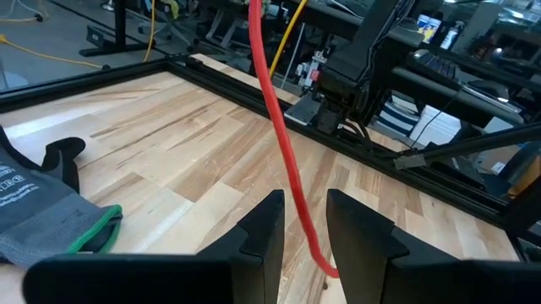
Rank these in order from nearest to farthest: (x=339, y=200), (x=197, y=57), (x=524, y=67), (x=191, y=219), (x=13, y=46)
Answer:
(x=339, y=200) < (x=191, y=219) < (x=197, y=57) < (x=13, y=46) < (x=524, y=67)

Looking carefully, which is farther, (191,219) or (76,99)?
(76,99)

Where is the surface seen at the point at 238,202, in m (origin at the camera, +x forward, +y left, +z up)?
(0.341, 0.043, -0.059)

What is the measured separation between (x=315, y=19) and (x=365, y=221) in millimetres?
899

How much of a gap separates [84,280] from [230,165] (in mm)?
360

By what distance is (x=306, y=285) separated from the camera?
0.902 feet

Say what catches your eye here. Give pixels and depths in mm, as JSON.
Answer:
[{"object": "green cuff", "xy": [95, 230], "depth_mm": 224}]

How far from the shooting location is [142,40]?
2.888m

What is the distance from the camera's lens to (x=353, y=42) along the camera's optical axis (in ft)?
1.485

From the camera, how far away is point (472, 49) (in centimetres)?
300.9

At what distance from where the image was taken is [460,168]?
0.555 m

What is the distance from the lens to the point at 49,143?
1.067 feet

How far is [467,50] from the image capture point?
3027mm

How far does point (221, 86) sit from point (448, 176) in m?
0.492

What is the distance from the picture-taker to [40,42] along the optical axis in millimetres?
2272

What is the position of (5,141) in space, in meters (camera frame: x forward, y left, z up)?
(0.263, 0.260, 0.013)

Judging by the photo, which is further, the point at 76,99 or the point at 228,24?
the point at 228,24
